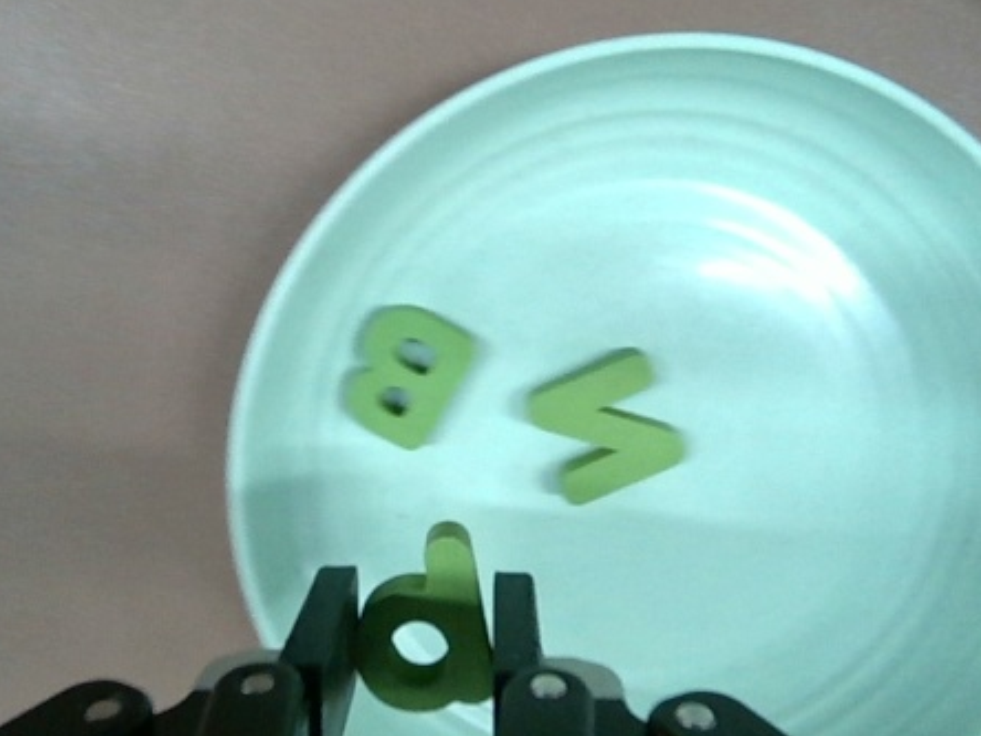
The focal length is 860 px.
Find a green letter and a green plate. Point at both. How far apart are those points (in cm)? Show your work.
Green letter: pixel (635, 449), depth ≈ 20.6 cm
Green plate: pixel (860, 560), depth ≈ 21.5 cm
Difference in the image plane ≈ 6.6 cm
Depth difference = 21.5 - 20.6 = 0.9 cm
Total distance = sqrt(difference in the image plane^2 + depth difference^2) = sqrt(6.6^2 + 0.9^2) = 6.7 cm
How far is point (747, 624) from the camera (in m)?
0.218
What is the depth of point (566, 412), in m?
0.205
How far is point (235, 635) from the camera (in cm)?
22.3
